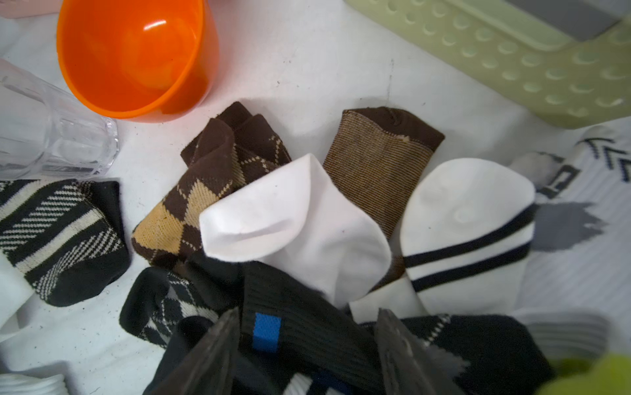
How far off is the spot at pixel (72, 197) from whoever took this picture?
19.0 cm

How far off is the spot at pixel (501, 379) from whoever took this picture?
9.5 cm

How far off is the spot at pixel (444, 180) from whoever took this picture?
13.2 cm

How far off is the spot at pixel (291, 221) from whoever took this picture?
12.7 cm

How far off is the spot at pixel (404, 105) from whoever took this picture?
17.3 cm

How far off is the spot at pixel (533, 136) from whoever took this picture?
15.9 cm

